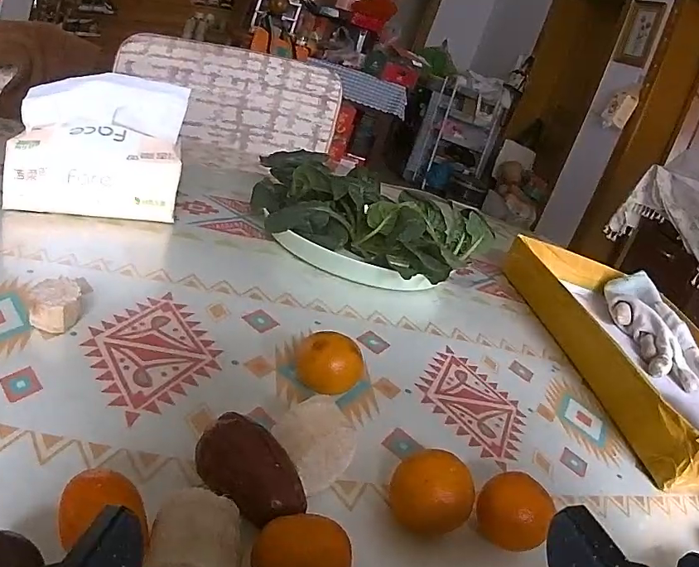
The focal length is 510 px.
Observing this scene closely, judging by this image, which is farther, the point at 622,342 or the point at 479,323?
the point at 622,342

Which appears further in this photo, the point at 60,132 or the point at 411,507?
the point at 60,132

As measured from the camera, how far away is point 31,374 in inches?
7.60

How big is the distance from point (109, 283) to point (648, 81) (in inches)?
111.08

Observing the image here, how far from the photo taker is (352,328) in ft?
1.025

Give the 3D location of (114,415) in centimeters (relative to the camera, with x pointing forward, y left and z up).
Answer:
(19.1, 9.8, -5.2)

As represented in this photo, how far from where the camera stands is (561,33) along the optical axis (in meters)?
3.155

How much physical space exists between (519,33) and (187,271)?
415.3cm

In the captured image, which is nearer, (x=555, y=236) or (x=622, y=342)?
(x=622, y=342)

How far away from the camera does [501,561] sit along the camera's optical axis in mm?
182

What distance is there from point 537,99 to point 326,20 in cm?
164.0

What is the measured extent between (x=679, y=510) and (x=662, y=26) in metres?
2.862

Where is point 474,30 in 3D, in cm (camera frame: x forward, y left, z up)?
(410.4, -109.7, 231.7)

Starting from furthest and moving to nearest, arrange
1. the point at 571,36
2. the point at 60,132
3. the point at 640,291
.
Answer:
the point at 571,36 → the point at 640,291 → the point at 60,132

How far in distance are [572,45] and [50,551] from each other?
390.5 centimetres

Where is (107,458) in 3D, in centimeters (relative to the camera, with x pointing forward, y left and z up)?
(17.1, 9.3, -6.4)

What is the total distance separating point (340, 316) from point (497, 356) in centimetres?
11.3

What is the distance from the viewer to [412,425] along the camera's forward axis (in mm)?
246

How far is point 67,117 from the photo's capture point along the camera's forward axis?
0.324 metres

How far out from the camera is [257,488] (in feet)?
0.514

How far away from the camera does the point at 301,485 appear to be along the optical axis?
0.178 metres

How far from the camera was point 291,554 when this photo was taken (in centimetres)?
13.1

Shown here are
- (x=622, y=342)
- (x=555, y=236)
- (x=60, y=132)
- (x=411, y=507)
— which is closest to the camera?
(x=411, y=507)
